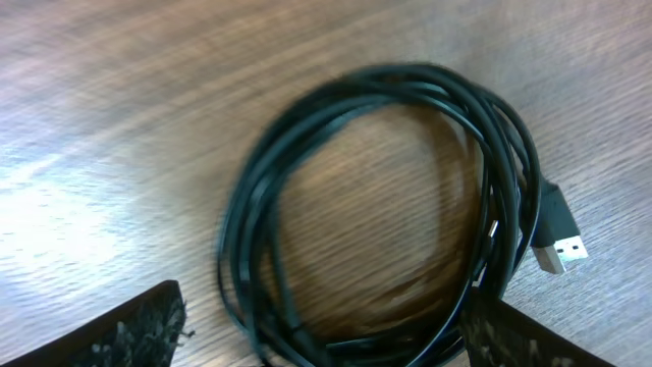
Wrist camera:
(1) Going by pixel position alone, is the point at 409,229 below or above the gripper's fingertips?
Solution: Above.
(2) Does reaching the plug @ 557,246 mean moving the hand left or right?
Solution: Right.
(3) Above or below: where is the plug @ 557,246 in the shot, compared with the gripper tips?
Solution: Above.
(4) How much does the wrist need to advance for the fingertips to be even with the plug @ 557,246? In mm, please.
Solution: 44 mm.
